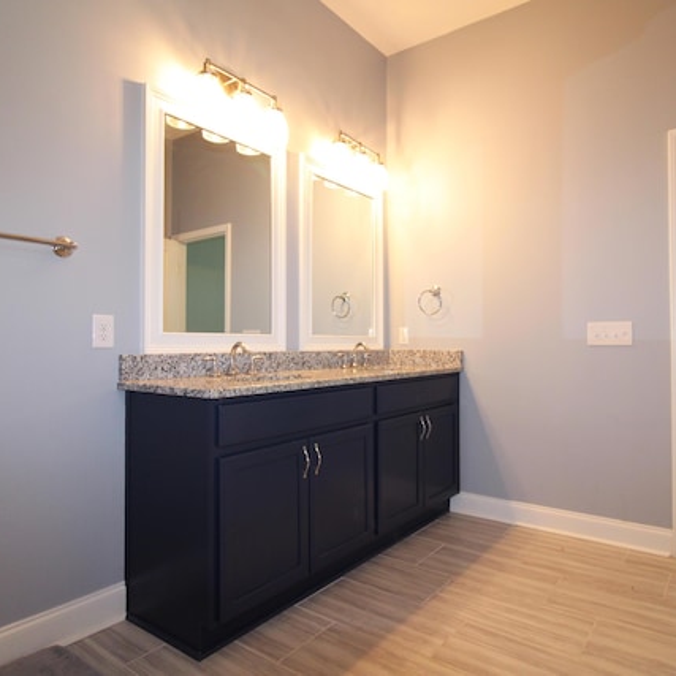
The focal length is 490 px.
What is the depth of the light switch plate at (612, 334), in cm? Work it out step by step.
Edge pixels: (586, 333), (632, 333)
Real span ≈ 23.6 cm
Span in the image = 632 - 586 = 46 px
Depth = focal length · real span / span in the image = 490 · 23.6 / 46 = 251.4 cm
